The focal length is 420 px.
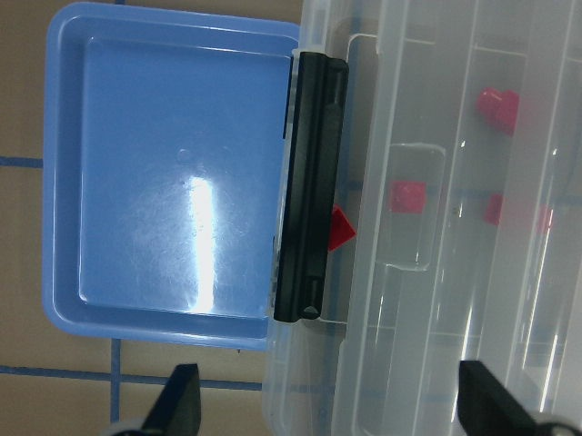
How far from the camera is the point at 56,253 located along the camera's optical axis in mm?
435

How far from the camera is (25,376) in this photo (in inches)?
18.80

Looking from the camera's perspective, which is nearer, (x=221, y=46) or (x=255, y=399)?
(x=221, y=46)

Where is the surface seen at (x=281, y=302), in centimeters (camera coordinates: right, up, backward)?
(-0.8, -5.5, -28.2)

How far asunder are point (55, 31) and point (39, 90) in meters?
0.07

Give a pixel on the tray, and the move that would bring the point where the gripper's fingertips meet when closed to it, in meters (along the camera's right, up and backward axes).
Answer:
(164, 182), offset (-0.150, 0.097, -0.288)

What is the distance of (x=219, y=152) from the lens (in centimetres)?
44.4

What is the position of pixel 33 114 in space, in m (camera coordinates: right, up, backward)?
(-0.271, 0.109, -0.438)

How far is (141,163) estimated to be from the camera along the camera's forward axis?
0.45 metres

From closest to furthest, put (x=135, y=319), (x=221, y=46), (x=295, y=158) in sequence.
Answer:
(x=295, y=158), (x=221, y=46), (x=135, y=319)

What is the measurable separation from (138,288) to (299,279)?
254mm

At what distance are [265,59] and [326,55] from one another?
0.609ft

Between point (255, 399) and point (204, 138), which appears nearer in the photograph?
point (204, 138)

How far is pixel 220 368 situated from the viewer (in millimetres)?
475

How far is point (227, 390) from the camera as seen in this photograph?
1.570 ft

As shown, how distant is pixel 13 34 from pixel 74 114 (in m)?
0.10

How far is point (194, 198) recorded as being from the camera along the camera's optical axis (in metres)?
0.45

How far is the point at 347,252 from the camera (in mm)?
455
